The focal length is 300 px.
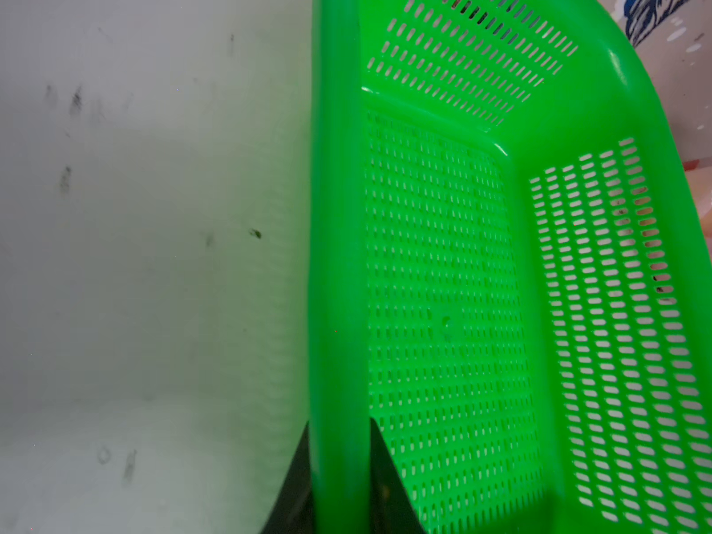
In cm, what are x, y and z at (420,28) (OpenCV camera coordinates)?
(3.8, -13.5, 18.1)

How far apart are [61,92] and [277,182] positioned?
104 mm

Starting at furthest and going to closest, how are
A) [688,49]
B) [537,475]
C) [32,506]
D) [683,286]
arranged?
[688,49], [537,475], [683,286], [32,506]

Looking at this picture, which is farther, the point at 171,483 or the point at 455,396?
the point at 455,396

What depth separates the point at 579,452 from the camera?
0.228 metres

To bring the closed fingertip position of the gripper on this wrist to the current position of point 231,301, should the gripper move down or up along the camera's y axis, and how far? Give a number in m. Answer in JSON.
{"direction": "up", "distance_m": 0.033}

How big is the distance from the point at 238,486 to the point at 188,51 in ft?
0.697

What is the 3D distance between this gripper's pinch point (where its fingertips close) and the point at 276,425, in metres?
0.069

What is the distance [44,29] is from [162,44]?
4.8 centimetres

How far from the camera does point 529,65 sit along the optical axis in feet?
0.705

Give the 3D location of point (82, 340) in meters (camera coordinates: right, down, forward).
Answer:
(-0.113, 0.028, 0.118)

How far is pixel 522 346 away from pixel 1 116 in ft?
1.081

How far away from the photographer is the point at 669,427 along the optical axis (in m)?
0.196

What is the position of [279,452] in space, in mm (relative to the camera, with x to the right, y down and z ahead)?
(-38, 85, 148)

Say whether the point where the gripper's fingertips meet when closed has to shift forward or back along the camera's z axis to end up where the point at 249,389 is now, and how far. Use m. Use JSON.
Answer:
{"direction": "forward", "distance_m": 0.052}

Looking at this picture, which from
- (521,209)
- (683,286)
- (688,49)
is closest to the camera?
(683,286)

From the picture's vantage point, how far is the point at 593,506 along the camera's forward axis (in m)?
0.216

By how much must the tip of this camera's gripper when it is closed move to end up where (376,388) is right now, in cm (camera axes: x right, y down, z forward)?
(1.7, 1.6, 8.1)

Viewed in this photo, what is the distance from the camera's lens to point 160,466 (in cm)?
12.4

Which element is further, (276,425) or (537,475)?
(537,475)

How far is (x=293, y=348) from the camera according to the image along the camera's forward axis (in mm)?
161

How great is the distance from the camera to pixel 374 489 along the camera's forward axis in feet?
0.224

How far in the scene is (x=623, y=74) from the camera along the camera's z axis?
21.4 cm

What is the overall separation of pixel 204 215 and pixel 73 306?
0.065 m

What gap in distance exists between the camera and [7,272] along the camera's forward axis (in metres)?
0.110

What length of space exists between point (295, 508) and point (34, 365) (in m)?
0.122

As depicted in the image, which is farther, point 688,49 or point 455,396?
point 688,49
